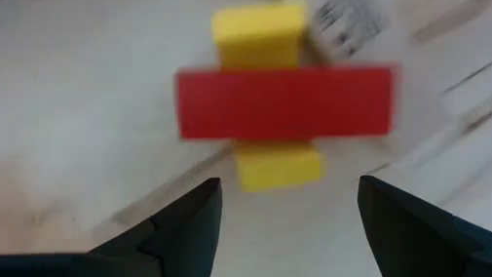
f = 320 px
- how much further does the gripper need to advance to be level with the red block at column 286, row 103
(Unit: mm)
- Approximately 6mm
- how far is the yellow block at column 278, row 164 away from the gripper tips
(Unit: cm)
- Approximately 1.0cm
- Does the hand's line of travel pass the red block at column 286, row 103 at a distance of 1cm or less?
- No
